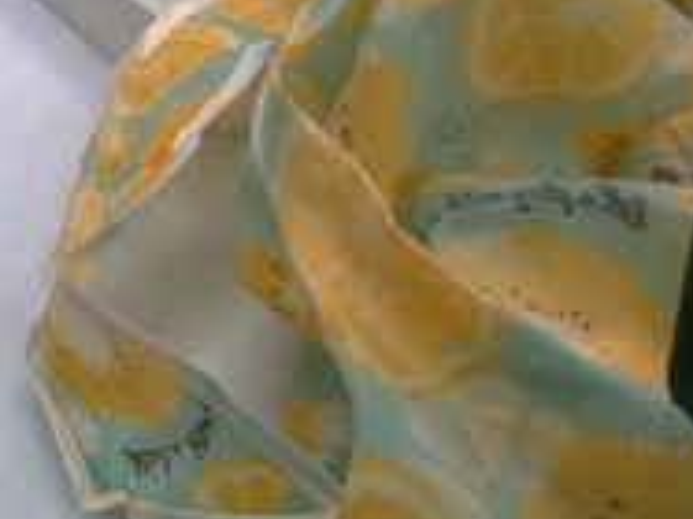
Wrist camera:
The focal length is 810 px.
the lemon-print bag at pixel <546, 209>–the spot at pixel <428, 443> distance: 5cm
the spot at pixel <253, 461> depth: 15cm
